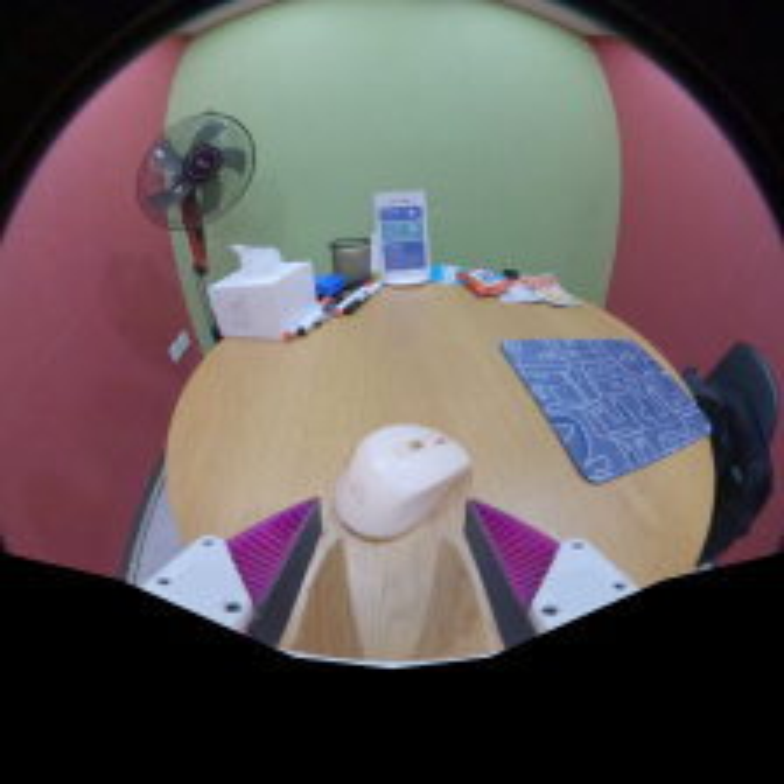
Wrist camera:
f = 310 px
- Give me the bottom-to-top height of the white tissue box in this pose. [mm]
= 96
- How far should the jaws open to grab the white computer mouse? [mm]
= 66
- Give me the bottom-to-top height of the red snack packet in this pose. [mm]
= 31
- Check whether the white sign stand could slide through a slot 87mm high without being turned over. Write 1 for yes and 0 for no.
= 0
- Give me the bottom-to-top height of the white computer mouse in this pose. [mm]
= 43
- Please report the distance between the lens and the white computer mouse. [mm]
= 204
